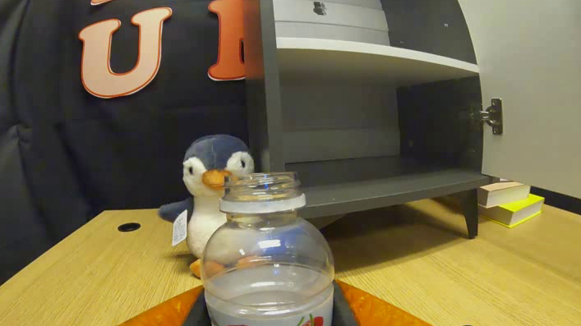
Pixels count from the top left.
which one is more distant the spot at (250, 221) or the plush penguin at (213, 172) the plush penguin at (213, 172)
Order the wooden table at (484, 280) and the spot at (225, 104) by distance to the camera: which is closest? the wooden table at (484, 280)
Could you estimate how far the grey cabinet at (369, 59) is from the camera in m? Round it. approximately 0.26 meters
